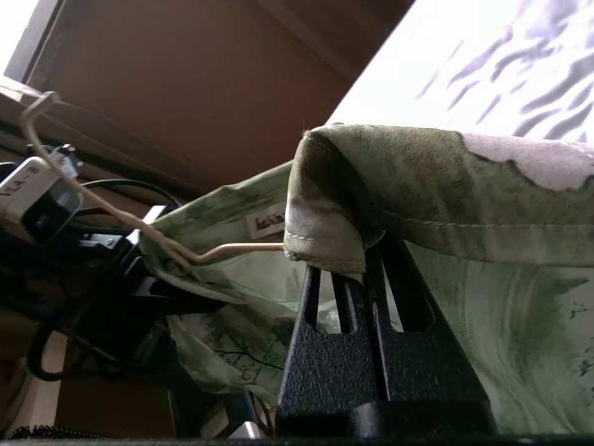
- How far back is point (211, 21) relative to point (80, 296), as seen by the camera (m)? Tell me briefly.
- Estimated 1.09 meters.
- Tell me how far it is between point (46, 131) and point (38, 424). I need it in m. Tell me briefly.
- Looks like 0.83 meters.
- point (46, 131) vs point (319, 109), which is further away
Tell me briefly.
- I'd go with point (319, 109).
- Is point (153, 41) more in the foreground than point (497, 61)? Return a boolean.
- False
